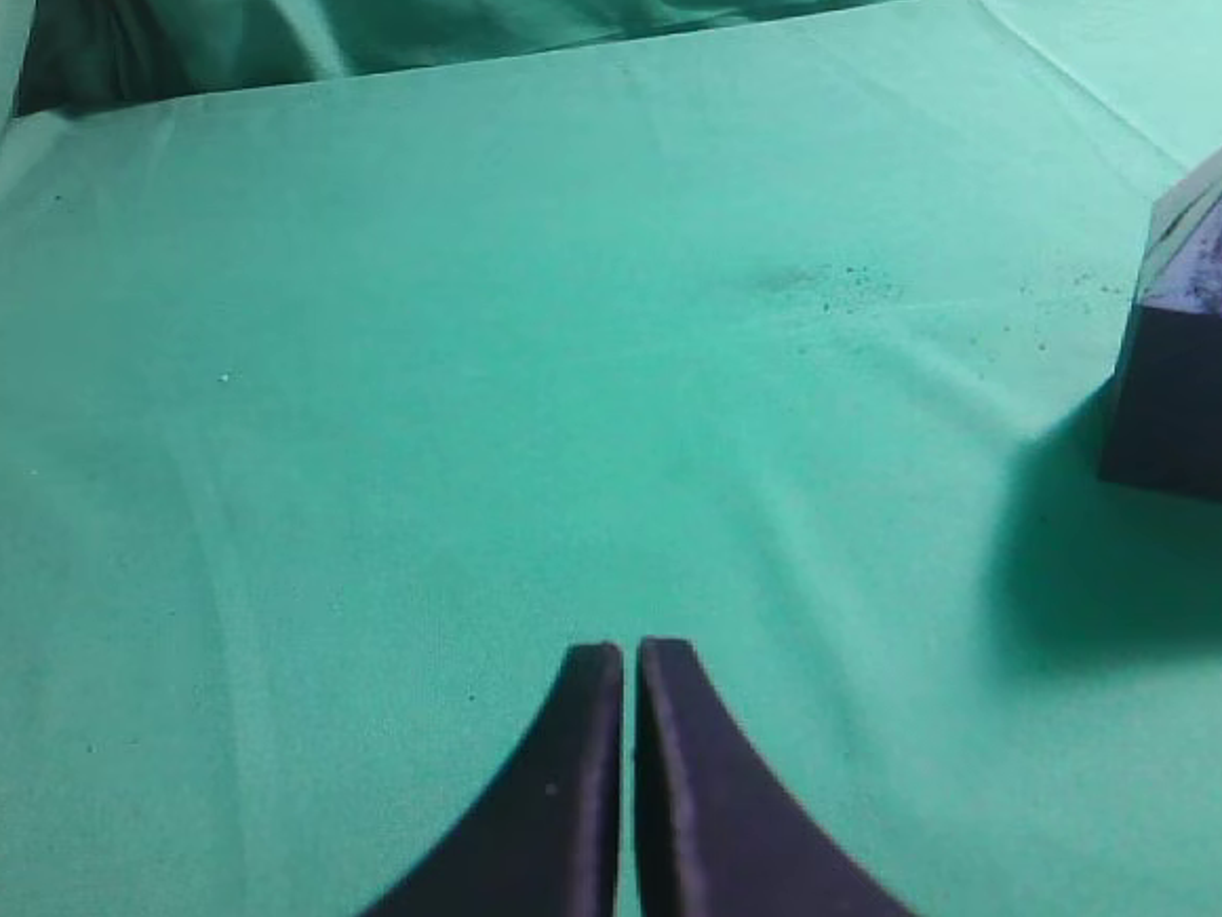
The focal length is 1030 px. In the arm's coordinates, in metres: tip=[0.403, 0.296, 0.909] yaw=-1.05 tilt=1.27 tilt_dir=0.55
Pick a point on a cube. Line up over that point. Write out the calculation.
Cube: pixel (1208, 410)
Where the gripper would land: below the picture
Offset right in the picture ~ 0.156 m
Offset up in the picture ~ 0.165 m
Picture right, in the arm's axes = (cos(yaw), sin(yaw)) = (cos(-1.05), sin(-1.05)) = (0.498, -0.867)
Picture up, in the arm's axes = (-sin(yaw), cos(yaw)) = (0.867, 0.498)
Move = offset right * picture right + offset up * picture up = 0.156 * (0.498, -0.867) + 0.165 * (0.867, 0.498) = (0.221, -0.053) m
Goal = tip + move = (0.403, 0.296) + (0.221, -0.053) = (0.624, 0.243) m
Distance to move = sqrt(0.221**2 + (-0.053)**2) = 0.227 m
Lined up before moving (within 0.02 m)? 0.227 >= 0.02, so no
